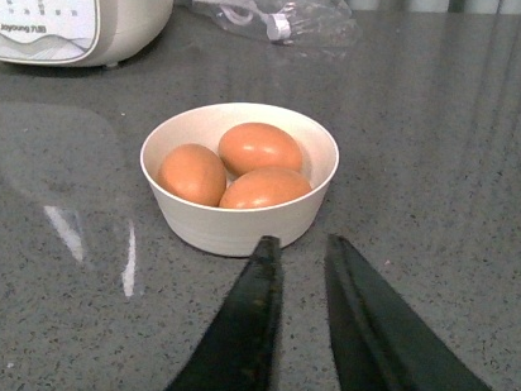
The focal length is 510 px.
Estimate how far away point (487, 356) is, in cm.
23.5
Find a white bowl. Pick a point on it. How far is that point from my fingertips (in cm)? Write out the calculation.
Where the fingertips would meet: pixel (289, 249), depth ≈ 10.0 cm
White bowl: pixel (228, 232), depth ≈ 26.7 cm
Ahead = object depth - fingertip depth = 26.7 - 10.0 = 16.7 cm
Right of the fingertips ≈ -1.9 cm
Down from the fingertips ≈ 2.8 cm
Total distance = sqrt(ahead^2 + right^2 + down^2) = sqrt(16.7^2 + (-1.9)^2 + 2.8^2) = 17.0 cm
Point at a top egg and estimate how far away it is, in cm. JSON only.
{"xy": [251, 146], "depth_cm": 32.4}
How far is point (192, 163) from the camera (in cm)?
29.8
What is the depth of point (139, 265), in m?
0.284
